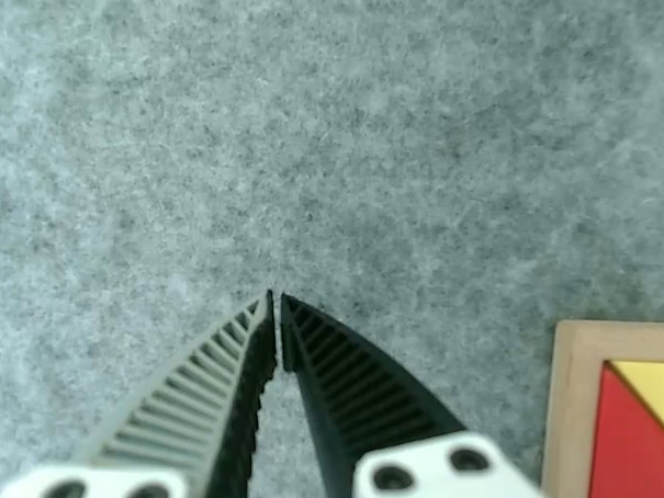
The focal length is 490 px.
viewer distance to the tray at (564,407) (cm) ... 14
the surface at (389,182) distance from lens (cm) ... 15
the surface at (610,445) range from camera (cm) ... 15
